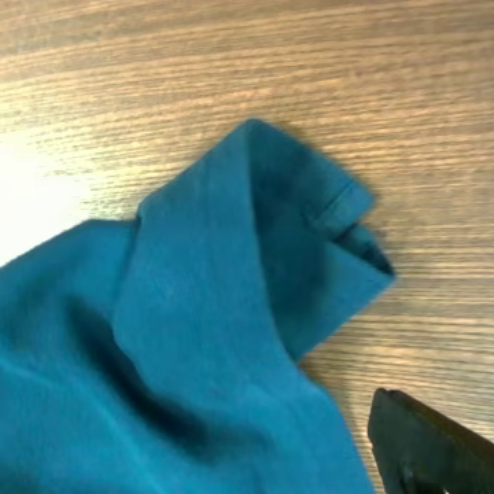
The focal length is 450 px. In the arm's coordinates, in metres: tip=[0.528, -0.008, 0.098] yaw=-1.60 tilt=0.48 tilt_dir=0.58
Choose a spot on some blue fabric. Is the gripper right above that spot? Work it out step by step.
Blue fabric: pixel (126, 342)
Where the gripper would land: (241, 333)
Gap right in the image ≈ -0.052 m
Gap up in the image ≈ -0.011 m
Image right, in the arm's axes = (cos(yaw), sin(yaw)) = (cos(-1.60), sin(-1.60)) = (-0.029, -1.000)
Image up, in the arm's axes = (-sin(yaw), cos(yaw)) = (1.000, -0.029)
Move = gap right × image right + gap up × image up = -0.052 × (-0.029, -1.000) + (-0.011) × (1.000, -0.029) = (-0.009, 0.052) m
Goal = tip + move = (0.528, -0.008) + (-0.009, 0.052) = (0.519, 0.044) m
Length of the move = √((-0.009)² + 0.052²) = 0.053 m
Lined up (within 0.02 m)? 0.053 ≥ 0.02, so no
